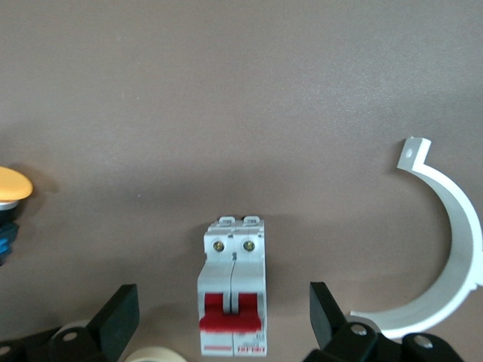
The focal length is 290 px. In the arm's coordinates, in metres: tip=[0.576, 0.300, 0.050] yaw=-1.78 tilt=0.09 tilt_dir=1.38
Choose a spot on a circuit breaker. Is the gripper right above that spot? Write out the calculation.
Circuit breaker: at (233, 287)
Spot straight below the gripper: (224, 288)
Offset right in the picture: about 0.007 m
Offset up in the picture: about 0.007 m
Picture right, in the arm's axes = (cos(yaw), sin(yaw)) = (cos(-1.78), sin(-1.78)) = (-0.208, -0.978)
Picture up, in the arm's axes = (-sin(yaw), cos(yaw)) = (0.978, -0.208)
Move = offset right * picture right + offset up * picture up = 0.007 * (-0.208, -0.978) + 0.007 * (0.978, -0.208) = (0.005, -0.008) m
New position = tip + move = (0.576, 0.300) + (0.005, -0.008) = (0.581, 0.292) m
Length of the move = sqrt(0.005^2 + (-0.008)^2) = 0.009 m
Lined up (within 0.02 m)? 0.009 < 0.02, so yes
